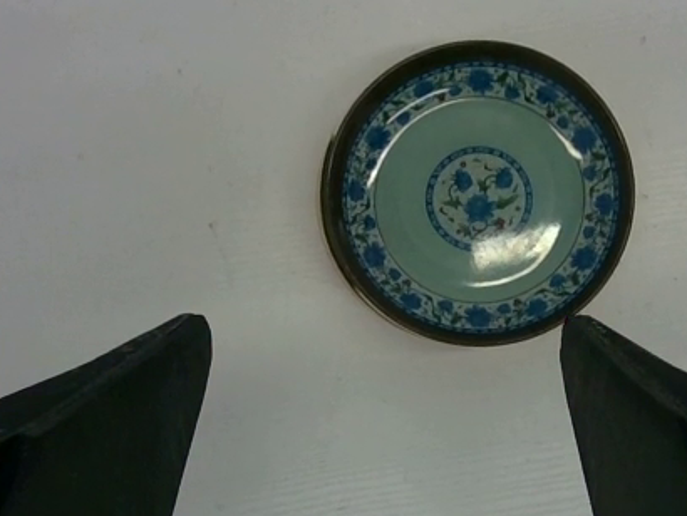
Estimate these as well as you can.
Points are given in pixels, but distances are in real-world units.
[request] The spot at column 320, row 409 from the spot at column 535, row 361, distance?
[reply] 12.2 cm
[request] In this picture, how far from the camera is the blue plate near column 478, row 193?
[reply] 32.1 cm
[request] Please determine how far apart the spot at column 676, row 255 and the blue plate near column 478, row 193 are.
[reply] 12.3 cm
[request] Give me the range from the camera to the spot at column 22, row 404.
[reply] 9.6 cm
